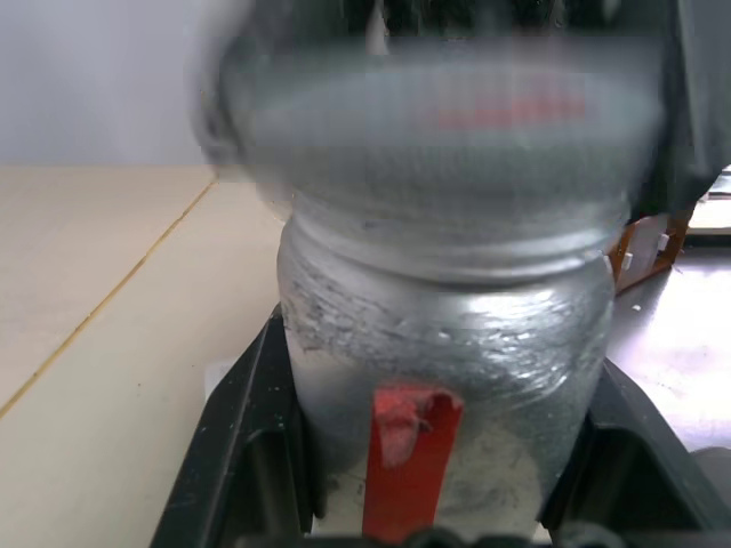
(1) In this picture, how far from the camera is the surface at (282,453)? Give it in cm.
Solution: 6.0
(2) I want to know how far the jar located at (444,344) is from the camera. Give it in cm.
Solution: 5.2
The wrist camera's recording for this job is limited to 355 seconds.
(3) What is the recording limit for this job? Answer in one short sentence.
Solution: The recording limit is 355 seconds.
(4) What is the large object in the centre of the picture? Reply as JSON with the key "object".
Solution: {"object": "jar"}
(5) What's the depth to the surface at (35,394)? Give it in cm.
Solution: 27.2
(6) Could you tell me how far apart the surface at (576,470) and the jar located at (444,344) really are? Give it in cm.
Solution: 3.1
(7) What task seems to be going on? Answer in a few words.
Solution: Gripping a container
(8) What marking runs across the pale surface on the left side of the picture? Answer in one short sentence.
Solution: A thin yellowish-brown line runs diagonally across it.
